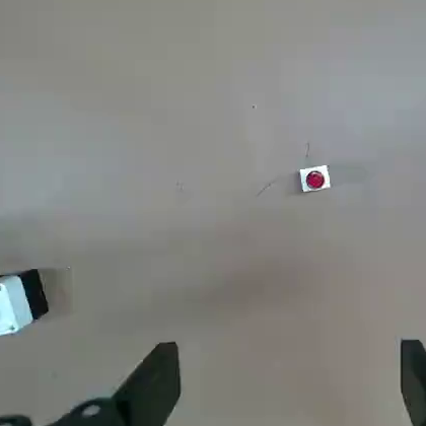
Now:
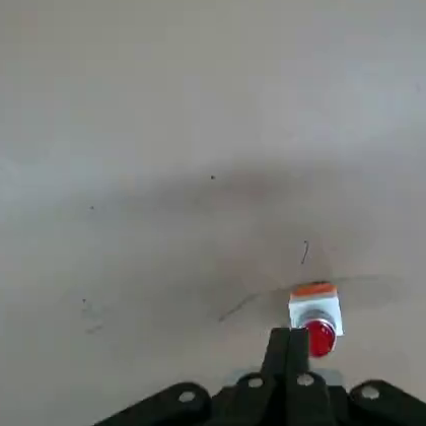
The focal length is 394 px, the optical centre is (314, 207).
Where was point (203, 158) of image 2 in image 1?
[247, 97]
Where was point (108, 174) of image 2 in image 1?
[192, 108]
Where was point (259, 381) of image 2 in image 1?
on the gripper
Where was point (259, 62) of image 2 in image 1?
[278, 41]
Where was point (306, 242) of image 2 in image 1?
[307, 144]
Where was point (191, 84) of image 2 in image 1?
[240, 55]
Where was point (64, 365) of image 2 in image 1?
[165, 225]
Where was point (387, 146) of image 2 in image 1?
[351, 87]
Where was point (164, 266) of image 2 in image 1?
[225, 161]
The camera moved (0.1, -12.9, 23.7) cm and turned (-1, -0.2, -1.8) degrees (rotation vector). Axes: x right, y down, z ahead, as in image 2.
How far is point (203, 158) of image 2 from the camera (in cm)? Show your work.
Match in image 1: (247, 97)
Lens distortion: small
Corrected for the turn = (247, 97) rotated by (1, 0.2, 1.8) degrees = (252, 88)
Shift in y = 88 - 158 = -70 px
Pixels from centre = 88 - 207 = -119 px
Depth = (focal length * move down - pixels from centre * move ahead) / shift = (394 * (-12.9) - (-119) * 23.7) / (-70) = (-5082.6 - (-2820.3)) / (-70) = -2262.3 / (-70) = 32.3 cm
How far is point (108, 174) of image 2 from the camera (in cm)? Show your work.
Match in image 1: (192, 108)
Lens distortion: small
Corrected for the turn = (192, 108) rotated by (1, 0.2, 1.8) degrees = (196, 97)
Shift in x = 196 - 108 = 88 px
Pixels from centre = 196 - 314 = -118 px
Depth = (focal length * move right - pixels from centre * move ahead) / shift = (394 * 0.1 - (-118) * 23.7) / 88 = (39.4 - (-2796.6)) / 88 = 2836 / 88 = 32.2 cm
